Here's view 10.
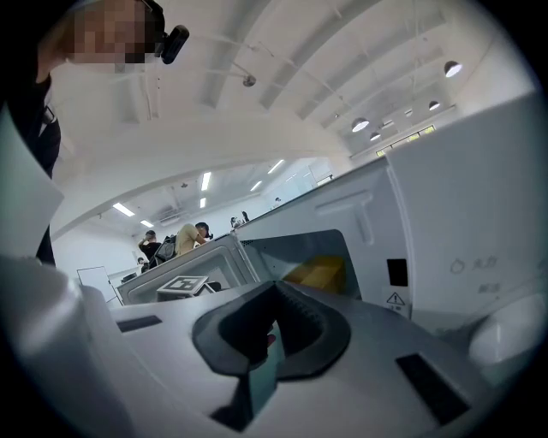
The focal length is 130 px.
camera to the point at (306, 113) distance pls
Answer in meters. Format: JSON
{"estimate_m": 3.51}

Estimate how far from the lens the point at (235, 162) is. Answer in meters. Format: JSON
{"estimate_m": 2.37}

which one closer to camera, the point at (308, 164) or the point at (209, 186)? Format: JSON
{"estimate": "point at (209, 186)"}

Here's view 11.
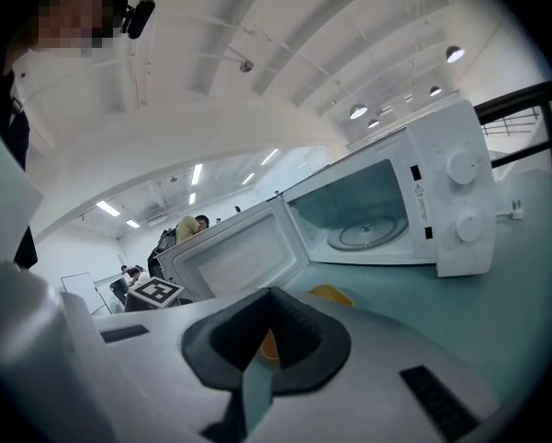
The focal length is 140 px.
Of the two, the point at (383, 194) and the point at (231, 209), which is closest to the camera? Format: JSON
{"estimate": "point at (383, 194)"}

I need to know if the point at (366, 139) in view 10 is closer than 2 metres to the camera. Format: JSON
{"estimate": false}

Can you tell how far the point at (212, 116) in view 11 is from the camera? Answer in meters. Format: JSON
{"estimate_m": 2.12}

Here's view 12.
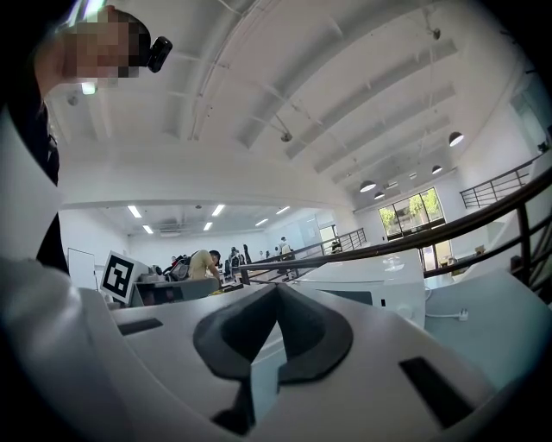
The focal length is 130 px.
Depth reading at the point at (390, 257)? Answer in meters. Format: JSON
{"estimate_m": 0.42}

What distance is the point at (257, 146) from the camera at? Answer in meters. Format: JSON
{"estimate_m": 3.04}

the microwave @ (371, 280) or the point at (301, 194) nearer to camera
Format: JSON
{"estimate": "microwave @ (371, 280)"}

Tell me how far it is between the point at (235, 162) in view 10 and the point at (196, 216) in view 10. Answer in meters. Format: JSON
{"estimate_m": 4.16}

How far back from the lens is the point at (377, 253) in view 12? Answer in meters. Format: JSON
{"estimate_m": 0.65}

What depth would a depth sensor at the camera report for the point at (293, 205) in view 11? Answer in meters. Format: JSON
{"estimate_m": 0.42}

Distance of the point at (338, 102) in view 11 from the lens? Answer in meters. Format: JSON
{"estimate_m": 3.82}

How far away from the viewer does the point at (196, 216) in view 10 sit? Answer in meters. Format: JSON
{"estimate_m": 5.29}

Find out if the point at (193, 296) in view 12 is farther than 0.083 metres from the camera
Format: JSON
{"estimate": true}

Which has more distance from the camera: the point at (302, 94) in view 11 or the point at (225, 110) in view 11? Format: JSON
{"estimate": "point at (302, 94) in view 11"}

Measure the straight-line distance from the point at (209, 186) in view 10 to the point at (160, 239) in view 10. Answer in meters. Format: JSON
{"estimate_m": 3.25}

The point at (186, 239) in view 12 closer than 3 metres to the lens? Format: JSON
{"estimate": false}

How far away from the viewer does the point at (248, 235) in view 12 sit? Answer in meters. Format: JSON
{"estimate_m": 5.73}

